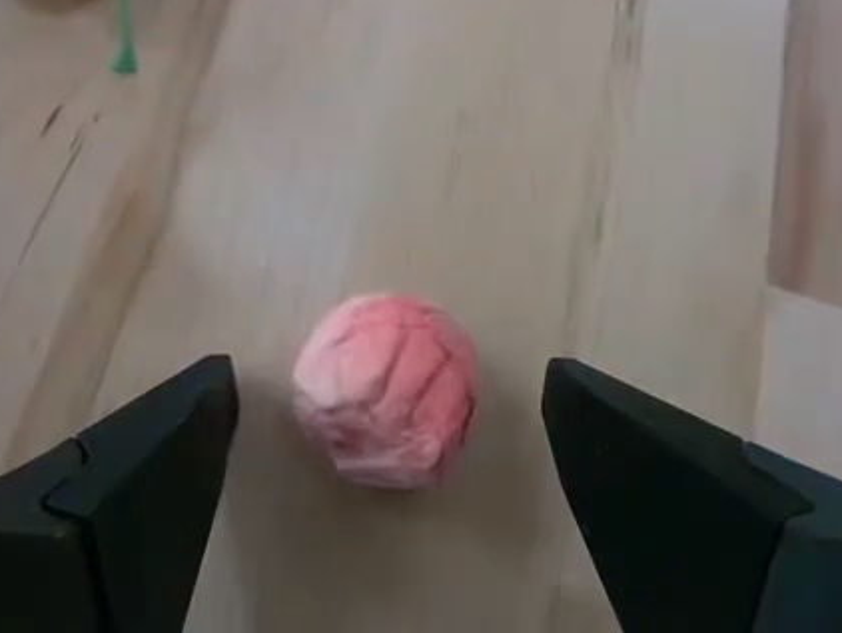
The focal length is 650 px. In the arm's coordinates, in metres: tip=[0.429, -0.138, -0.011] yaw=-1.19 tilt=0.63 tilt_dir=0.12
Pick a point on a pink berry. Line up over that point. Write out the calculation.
Pink berry: at (388, 390)
Where the gripper would land: (401, 392)
Offset right in the image ≈ -0.008 m
Offset up in the image ≈ -0.001 m
Image right, in the arm's axes = (cos(yaw), sin(yaw)) = (cos(-1.19), sin(-1.19)) = (0.372, -0.928)
Image up, in the arm's axes = (-sin(yaw), cos(yaw)) = (0.928, 0.372)
Move = offset right · image right + offset up · image up = -0.008 · (0.372, -0.928) + (-0.001) · (0.928, 0.372) = (-0.004, 0.007) m
New position = tip + move = (0.429, -0.138) + (-0.004, 0.007) = (0.425, -0.131) m
Distance to move = √((-0.004)² + 0.007²) = 0.008 m
Lined up before moving (within 0.02 m)? 0.008 < 0.02, so yes
